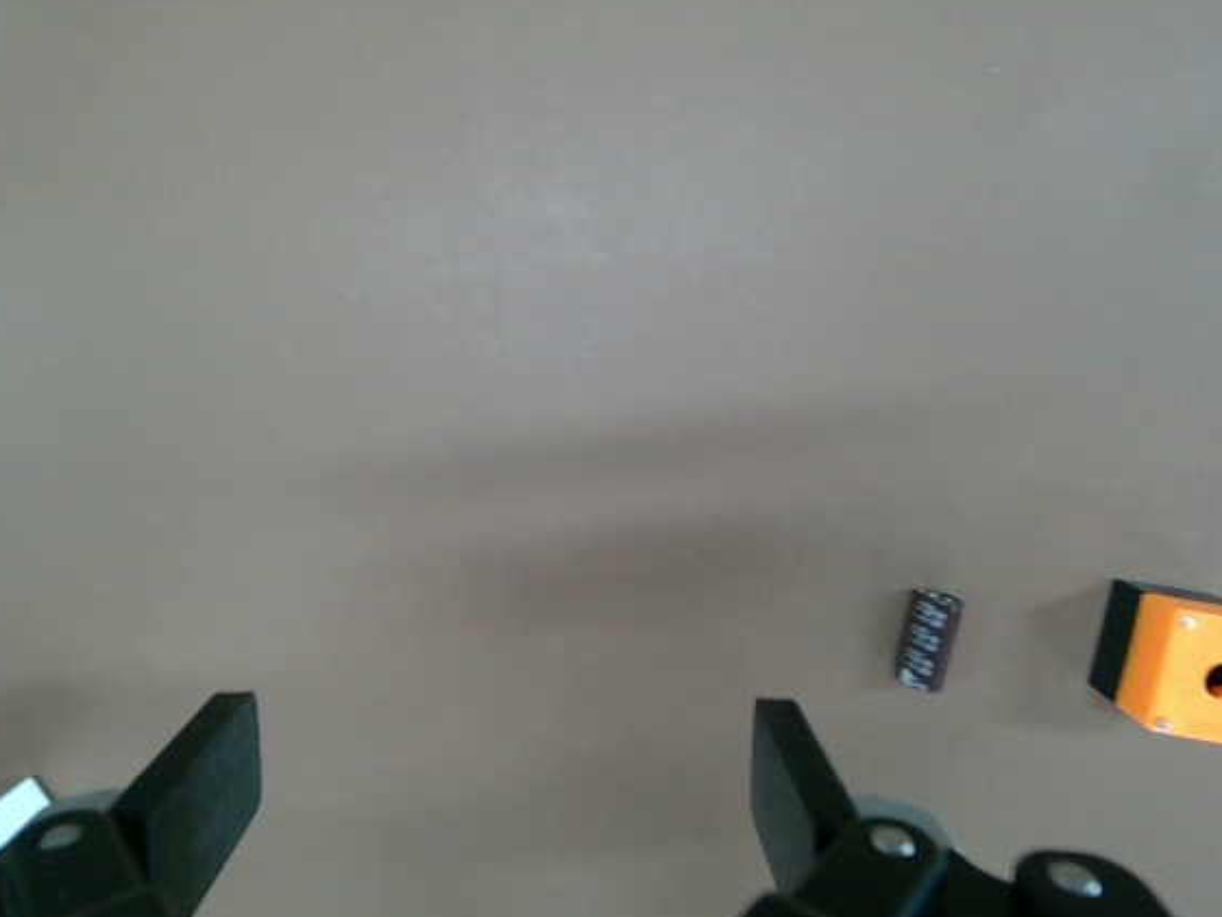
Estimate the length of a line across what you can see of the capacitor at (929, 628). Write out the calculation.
Real size ≈ 6.5 cm
Edges: (914, 686), (939, 591)
Size in the image = √((939 − 914)² + (686 − 591)²) = 98 px
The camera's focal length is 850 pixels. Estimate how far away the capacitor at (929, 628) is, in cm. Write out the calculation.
Distance = focal length × real size / size in the image = 850 × 6.5 / 98 = 56.4 cm
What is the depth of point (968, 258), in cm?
53.9
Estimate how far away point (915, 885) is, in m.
0.097
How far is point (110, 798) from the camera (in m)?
0.595
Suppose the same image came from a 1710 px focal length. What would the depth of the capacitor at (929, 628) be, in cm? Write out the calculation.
Distance = focal length × real size / size in the image = 1710 × 6.5 / 98 = 113.4 cm
